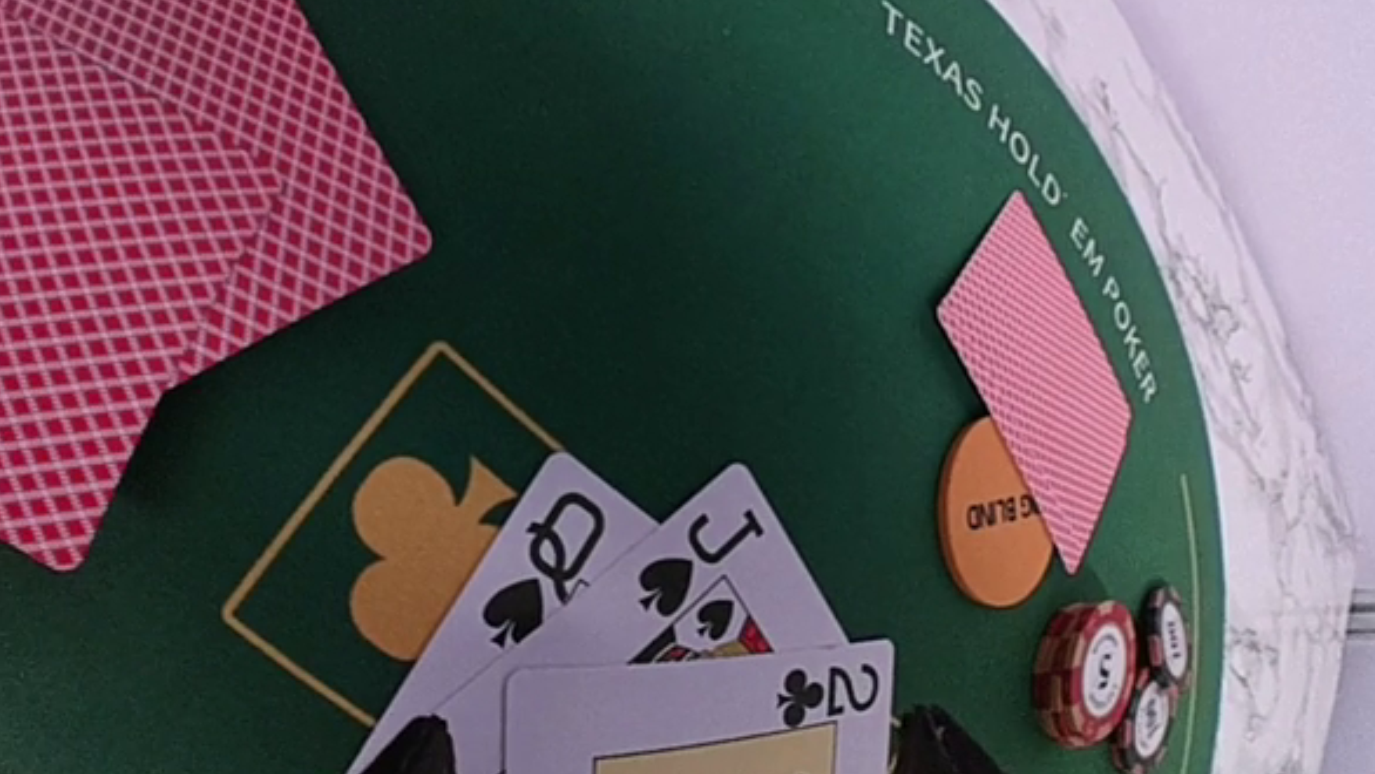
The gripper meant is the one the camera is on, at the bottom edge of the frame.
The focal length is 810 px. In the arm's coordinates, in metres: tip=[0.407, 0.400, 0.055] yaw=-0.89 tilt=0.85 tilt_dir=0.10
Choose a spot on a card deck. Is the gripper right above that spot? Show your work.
Card deck: at (723, 542)
Where the gripper would land: (558, 707)
Error right in the picture ~ 0.033 m
Error up in the picture ~ 0.028 m
Picture right, in the arm's axes = (cos(yaw), sin(yaw)) = (cos(-0.89), sin(-0.89)) = (0.629, -0.777)
Picture up, in the arm's axes = (-sin(yaw), cos(yaw)) = (0.777, 0.629)
Move = error right * picture right + error up * picture up = 0.033 * (0.629, -0.777) + 0.028 * (0.777, 0.629) = (0.043, -0.008) m
Goal = tip + move = (0.407, 0.400) + (0.043, -0.008) = (0.450, 0.392) m
Distance to move = sqrt(0.043**2 + (-0.008)**2) = 0.044 m
Lined up (within 0.02 m)? 0.044 >= 0.02, so no
